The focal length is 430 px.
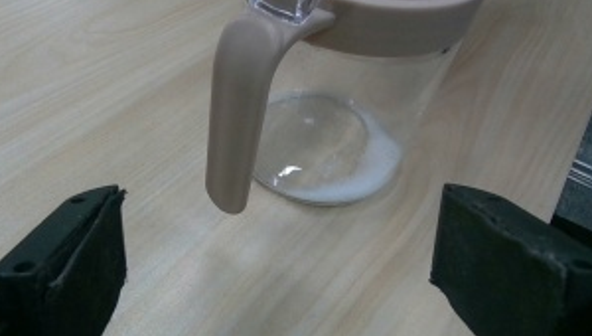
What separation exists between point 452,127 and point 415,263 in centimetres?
9.1

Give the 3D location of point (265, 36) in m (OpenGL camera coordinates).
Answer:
(-0.008, 0.033, -0.109)

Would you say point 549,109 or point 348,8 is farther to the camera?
point 549,109

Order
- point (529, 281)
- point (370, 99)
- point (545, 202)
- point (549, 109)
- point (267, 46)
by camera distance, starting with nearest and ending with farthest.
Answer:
point (529, 281)
point (267, 46)
point (370, 99)
point (545, 202)
point (549, 109)

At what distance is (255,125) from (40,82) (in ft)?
0.495

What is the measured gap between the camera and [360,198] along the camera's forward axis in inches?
7.36

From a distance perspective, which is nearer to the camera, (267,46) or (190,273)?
(267,46)

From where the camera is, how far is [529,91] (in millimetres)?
265

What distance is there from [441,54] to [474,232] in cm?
7.2

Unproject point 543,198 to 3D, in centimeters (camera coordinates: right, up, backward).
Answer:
(11.2, -1.4, -20.8)

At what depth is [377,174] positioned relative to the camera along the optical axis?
0.597 ft

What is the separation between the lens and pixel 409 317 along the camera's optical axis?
15.8 centimetres

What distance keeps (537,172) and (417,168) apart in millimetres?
60

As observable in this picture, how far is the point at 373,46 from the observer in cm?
12.5

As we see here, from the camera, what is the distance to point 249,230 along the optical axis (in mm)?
170

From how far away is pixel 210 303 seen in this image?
0.483 feet

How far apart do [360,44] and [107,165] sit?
0.119m

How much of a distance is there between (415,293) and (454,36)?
0.299 ft

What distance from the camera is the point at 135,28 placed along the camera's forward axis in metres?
0.251

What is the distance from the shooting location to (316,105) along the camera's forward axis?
14.8cm

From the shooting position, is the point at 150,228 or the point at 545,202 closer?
the point at 150,228

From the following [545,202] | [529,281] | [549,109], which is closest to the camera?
[529,281]

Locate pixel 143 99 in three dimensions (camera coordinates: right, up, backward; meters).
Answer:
(-0.078, 0.035, -0.211)
